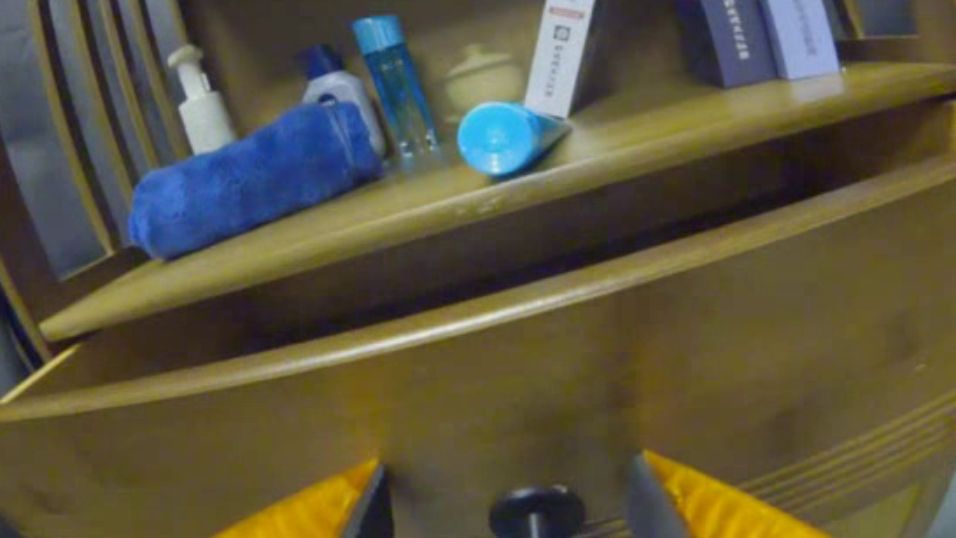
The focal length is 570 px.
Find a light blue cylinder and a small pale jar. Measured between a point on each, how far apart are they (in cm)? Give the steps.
Light blue cylinder: at (506, 135), depth ≈ 23.0 cm
Small pale jar: at (482, 72), depth ≈ 45.0 cm
Gap across the image ≈ 11.5 cm
Depth gap = 45.0 - 23.0 = 22.0 cm
Distance = sqrt(gap across the image^2 + depth gap^2) = sqrt(11.5^2 + 22.0^2) = 24.8 cm
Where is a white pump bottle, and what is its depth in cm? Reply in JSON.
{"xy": [198, 102], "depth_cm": 45.8}
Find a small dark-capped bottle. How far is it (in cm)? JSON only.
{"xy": [331, 86], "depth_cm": 50.0}
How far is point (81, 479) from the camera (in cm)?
14.8
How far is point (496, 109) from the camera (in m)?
0.228
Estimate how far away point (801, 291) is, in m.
0.133
